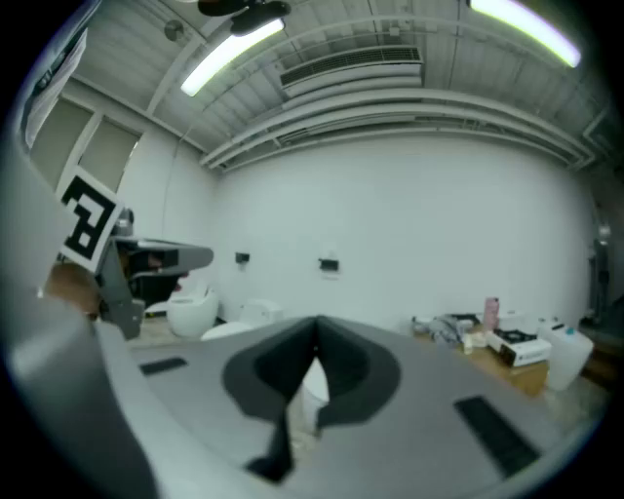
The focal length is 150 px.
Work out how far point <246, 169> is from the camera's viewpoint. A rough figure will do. ~219 centimetres
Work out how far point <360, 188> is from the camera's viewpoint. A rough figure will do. ~137 centimetres
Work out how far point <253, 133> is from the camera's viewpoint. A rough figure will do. ~150 centimetres
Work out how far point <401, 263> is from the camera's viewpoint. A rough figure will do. ~113 centimetres
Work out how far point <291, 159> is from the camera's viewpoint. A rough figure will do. ~181 centimetres
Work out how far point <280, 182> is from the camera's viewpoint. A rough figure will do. ~180 centimetres
